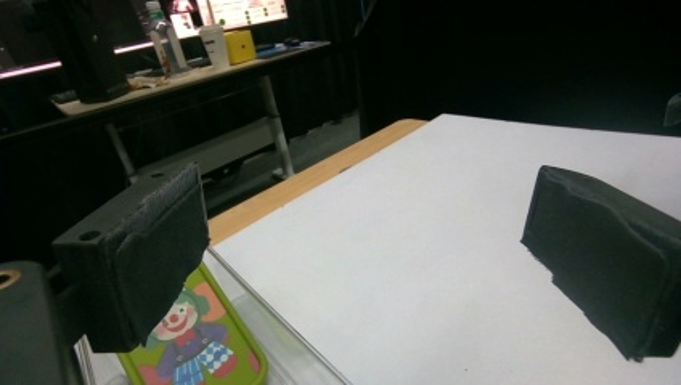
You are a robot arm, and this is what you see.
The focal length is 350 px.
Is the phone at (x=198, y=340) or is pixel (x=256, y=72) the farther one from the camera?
Pixel (x=256, y=72).
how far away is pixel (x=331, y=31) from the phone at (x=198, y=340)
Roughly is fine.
2.6 m.
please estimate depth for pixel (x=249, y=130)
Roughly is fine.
1.9 m.
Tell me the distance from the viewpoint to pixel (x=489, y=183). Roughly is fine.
0.4 m.
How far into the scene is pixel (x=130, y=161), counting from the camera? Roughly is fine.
1.4 m.
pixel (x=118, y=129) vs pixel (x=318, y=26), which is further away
Pixel (x=318, y=26).
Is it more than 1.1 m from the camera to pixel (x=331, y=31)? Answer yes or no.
Yes.
